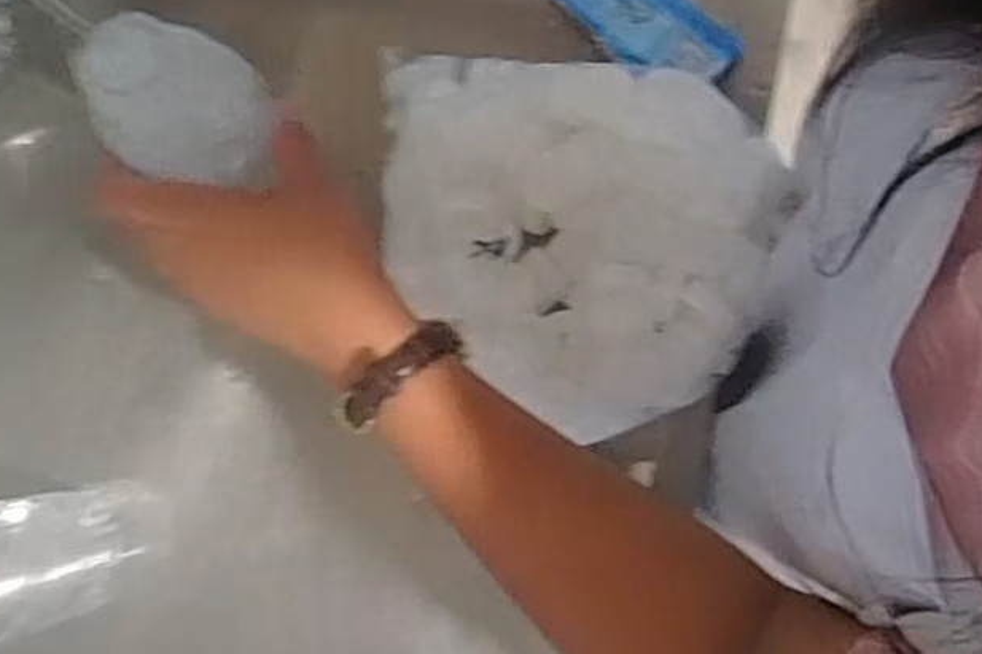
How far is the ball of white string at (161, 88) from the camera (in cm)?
38.6
